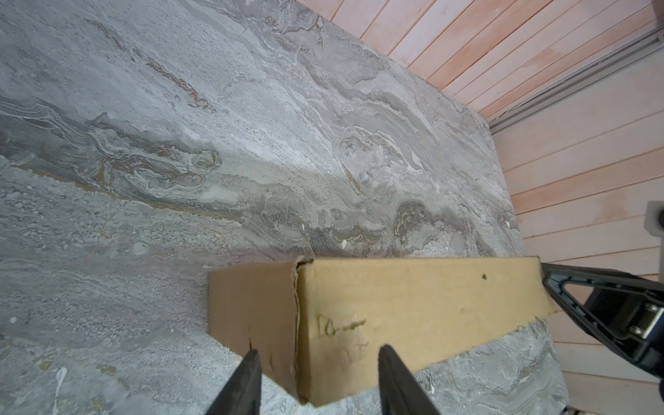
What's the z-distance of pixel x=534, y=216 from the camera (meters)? Approx. 0.749 m.
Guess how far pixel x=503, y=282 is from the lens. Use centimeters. Approx. 21.0 cm.
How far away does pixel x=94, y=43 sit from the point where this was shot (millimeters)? Approx. 225 mm.
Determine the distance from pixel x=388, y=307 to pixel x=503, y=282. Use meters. Approx. 0.139 m.
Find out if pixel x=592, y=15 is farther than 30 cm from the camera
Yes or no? Yes.
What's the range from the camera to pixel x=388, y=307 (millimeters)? Approx. 123 mm.
